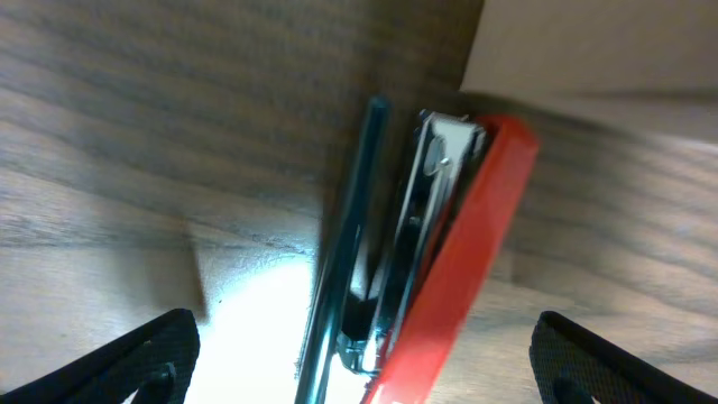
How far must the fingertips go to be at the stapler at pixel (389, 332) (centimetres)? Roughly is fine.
1 cm
